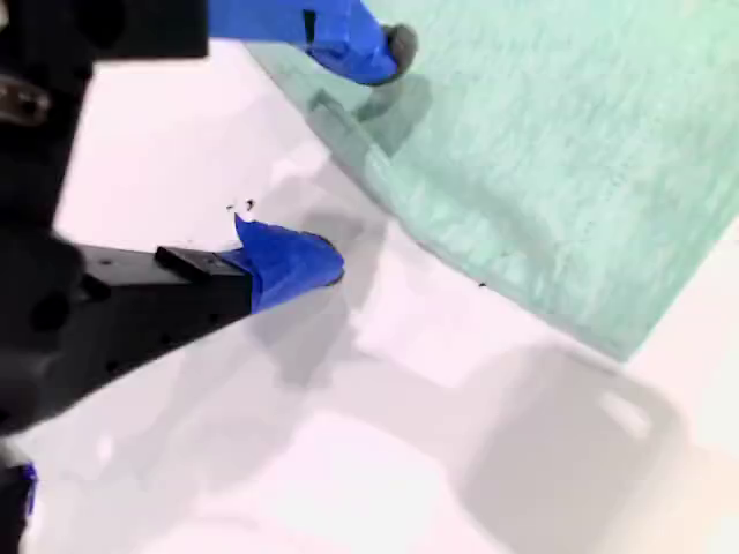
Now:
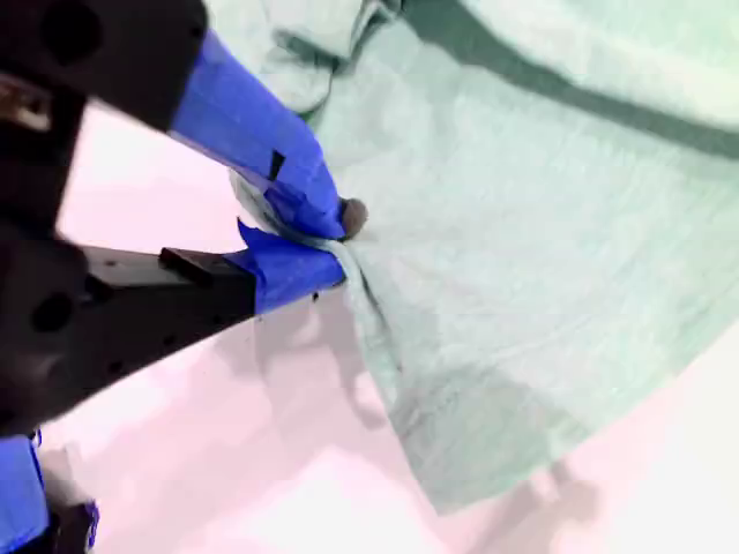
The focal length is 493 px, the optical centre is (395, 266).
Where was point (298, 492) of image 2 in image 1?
[254, 468]
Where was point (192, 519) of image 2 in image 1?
[142, 503]
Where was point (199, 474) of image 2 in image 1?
[147, 453]
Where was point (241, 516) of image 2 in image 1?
[194, 498]
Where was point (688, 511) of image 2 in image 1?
[719, 473]
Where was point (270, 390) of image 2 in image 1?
[220, 354]
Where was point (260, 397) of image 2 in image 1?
[209, 362]
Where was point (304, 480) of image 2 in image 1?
[260, 454]
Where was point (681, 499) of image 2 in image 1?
[710, 457]
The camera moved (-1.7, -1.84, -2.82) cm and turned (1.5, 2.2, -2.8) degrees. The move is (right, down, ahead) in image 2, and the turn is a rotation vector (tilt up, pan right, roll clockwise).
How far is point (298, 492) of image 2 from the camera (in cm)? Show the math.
Same point in image 1: (254, 468)
Lens distortion: too large to triangulate
Estimated depth ≈ 17.2 cm
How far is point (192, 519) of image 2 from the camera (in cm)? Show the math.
Same point in image 1: (142, 503)
Lens distortion: too large to triangulate
Estimated depth ≈ 18.4 cm
